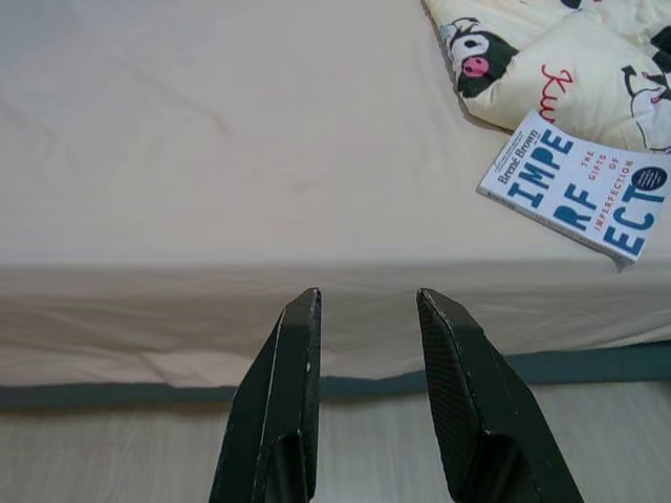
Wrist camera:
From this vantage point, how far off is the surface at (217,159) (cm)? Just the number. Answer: 56
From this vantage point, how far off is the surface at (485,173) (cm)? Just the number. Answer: 59
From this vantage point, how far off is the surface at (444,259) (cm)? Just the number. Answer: 50
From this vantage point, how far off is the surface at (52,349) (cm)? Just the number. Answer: 55
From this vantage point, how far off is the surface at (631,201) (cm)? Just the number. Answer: 53
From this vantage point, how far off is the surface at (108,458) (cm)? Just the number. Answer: 77
